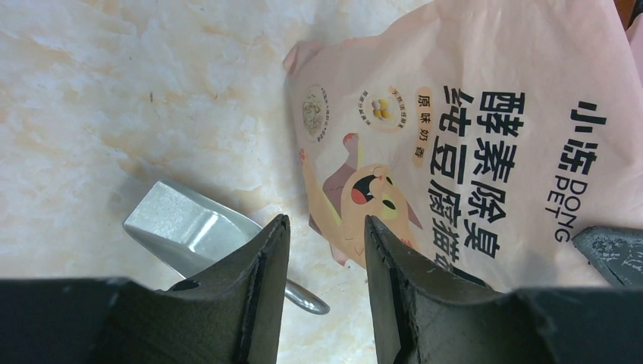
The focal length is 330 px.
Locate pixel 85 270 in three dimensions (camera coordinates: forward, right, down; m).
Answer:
(0.292, -0.218, 0.080)

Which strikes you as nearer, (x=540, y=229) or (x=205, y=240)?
(x=540, y=229)

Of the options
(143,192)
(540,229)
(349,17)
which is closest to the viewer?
(540,229)

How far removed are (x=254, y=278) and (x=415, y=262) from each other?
1.76 inches

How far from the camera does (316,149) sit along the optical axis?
0.29 meters

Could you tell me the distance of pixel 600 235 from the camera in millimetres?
144

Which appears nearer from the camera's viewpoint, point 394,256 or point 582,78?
point 394,256

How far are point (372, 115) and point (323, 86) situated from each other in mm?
59

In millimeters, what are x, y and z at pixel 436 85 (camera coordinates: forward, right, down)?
(196, 66, -58)

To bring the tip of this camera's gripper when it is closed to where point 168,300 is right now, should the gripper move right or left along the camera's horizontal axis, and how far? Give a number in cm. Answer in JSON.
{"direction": "left", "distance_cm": 2.0}

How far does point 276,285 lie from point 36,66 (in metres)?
0.28

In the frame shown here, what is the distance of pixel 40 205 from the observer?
0.27 m

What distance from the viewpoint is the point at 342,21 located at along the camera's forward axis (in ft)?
1.18

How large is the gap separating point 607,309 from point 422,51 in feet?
0.64

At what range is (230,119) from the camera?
0.33 meters

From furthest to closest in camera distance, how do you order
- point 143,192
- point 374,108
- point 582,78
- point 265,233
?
point 143,192 → point 374,108 → point 582,78 → point 265,233

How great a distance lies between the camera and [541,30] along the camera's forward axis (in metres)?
0.15

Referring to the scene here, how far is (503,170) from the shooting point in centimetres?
17.6

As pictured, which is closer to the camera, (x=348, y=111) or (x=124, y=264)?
(x=348, y=111)

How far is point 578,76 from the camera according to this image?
0.14 metres

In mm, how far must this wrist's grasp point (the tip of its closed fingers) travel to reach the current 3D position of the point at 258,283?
68

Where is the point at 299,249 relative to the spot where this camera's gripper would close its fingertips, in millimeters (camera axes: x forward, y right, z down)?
(239, -32, 60)

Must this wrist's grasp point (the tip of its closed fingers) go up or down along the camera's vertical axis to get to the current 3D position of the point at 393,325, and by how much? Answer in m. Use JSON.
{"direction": "down", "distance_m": 0.017}

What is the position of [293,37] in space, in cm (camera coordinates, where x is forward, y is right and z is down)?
(33.8, -3.5, -15.0)

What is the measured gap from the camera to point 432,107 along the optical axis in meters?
0.20

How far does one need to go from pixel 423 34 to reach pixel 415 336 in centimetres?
18.2

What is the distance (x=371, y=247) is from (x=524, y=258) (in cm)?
10.5
